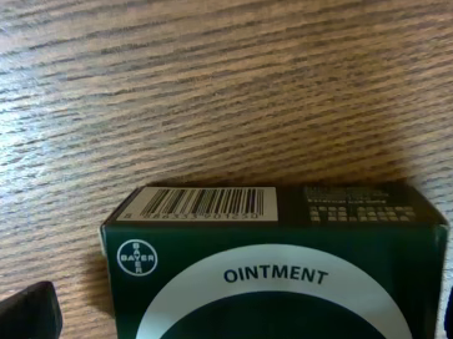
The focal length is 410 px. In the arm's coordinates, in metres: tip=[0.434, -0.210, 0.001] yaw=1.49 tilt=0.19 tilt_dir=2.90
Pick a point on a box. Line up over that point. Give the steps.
Box: pixel (276, 279)
Spot straight below the gripper: (262, 303)
Gap right in the image: about 0.002 m
Gap up in the image: about 0.016 m
Image right, in the arm's axes = (cos(yaw), sin(yaw)) = (cos(1.49), sin(1.49)) = (0.081, 0.997)
Image up, in the arm's axes = (-sin(yaw), cos(yaw)) = (-0.997, 0.081)
Move = gap right * image right + gap up * image up = 0.002 * (0.081, 0.997) + 0.016 * (-0.997, 0.081) = (-0.016, 0.003) m
New position = tip + move = (0.434, -0.210) + (-0.016, 0.003) = (0.418, -0.207) m
Distance to move = sqrt((-0.016)^2 + 0.003^2) = 0.016 m
Lined up to begin with (within 0.02 m)? 0.016 < 0.02, so yes
